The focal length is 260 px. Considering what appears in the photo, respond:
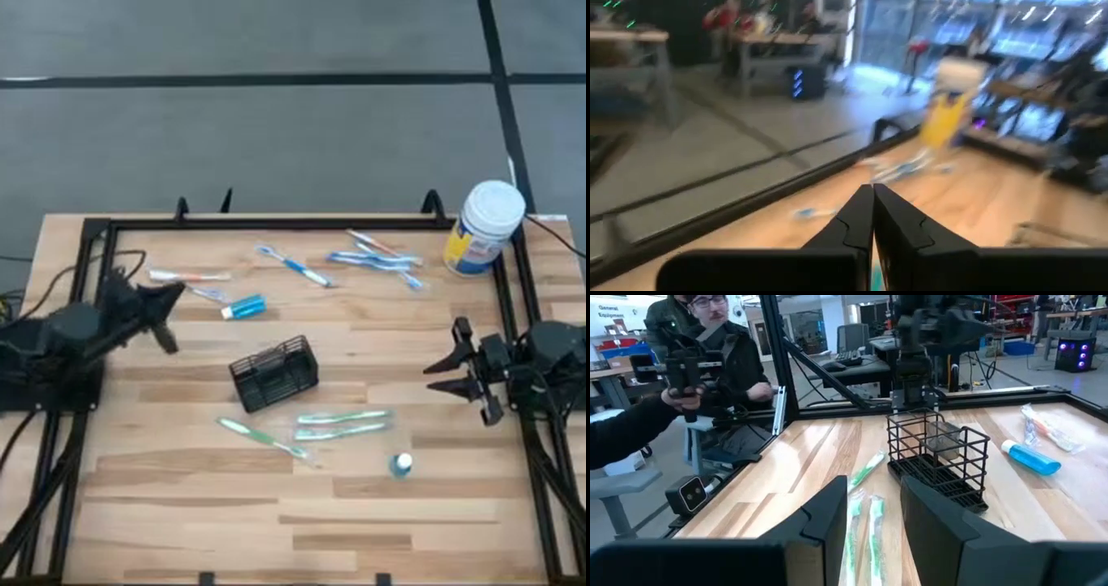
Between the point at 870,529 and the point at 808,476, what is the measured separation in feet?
0.595

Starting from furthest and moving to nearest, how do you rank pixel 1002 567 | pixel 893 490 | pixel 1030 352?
pixel 1030 352 → pixel 893 490 → pixel 1002 567

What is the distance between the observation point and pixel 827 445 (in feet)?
1.956

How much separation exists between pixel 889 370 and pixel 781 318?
564 millimetres

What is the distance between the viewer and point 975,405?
0.699 meters

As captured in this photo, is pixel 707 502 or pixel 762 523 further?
pixel 707 502

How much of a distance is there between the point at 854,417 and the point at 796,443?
8.29 inches

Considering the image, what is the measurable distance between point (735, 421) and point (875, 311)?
4.431 meters

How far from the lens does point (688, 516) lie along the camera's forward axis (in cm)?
40.3

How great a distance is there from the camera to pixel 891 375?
1.150m

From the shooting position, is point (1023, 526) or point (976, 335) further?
point (976, 335)

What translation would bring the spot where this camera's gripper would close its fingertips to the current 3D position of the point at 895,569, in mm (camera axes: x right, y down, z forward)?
(38, 116, 168)

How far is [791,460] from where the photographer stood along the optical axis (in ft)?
1.803

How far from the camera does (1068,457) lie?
426 millimetres

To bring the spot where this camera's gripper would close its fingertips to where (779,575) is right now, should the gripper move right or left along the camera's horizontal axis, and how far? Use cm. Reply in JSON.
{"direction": "left", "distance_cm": 2.0}

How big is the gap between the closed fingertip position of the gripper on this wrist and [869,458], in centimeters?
40.6

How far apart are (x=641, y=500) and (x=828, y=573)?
2582mm

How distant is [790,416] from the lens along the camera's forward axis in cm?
79.9

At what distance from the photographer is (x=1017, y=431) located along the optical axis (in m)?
0.537

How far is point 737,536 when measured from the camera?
35.5cm

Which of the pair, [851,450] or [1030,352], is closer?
[851,450]

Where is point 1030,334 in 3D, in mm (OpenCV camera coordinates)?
(3675, -2199, 5288)

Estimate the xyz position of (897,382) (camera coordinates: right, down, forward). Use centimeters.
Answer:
(13.9, -16.9, 74.3)

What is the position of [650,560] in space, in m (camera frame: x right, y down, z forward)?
(-0.027, 0.016, 0.036)

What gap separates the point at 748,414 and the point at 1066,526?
83.3 cm

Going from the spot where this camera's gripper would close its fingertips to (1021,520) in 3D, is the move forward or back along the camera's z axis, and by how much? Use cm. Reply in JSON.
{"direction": "forward", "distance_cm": 20.8}

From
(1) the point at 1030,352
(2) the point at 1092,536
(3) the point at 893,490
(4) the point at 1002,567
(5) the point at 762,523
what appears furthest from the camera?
(1) the point at 1030,352
